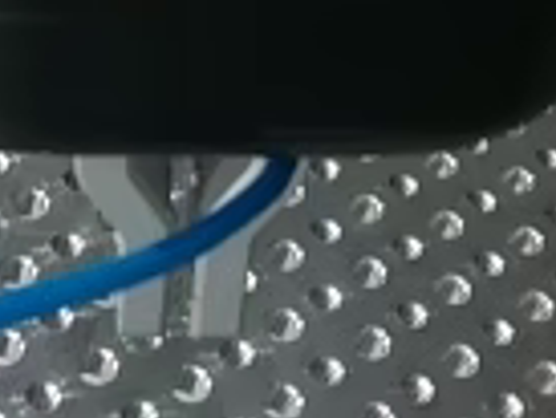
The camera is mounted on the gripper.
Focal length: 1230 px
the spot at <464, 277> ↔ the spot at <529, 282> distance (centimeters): 1.6
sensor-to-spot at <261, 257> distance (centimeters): 28.6
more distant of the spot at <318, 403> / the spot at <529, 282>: spot at <529, 282>
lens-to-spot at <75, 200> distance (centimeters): 28.0
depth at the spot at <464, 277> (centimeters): 30.0
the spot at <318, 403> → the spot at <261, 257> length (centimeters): 3.9
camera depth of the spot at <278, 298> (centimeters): 27.9
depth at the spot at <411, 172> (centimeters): 31.8
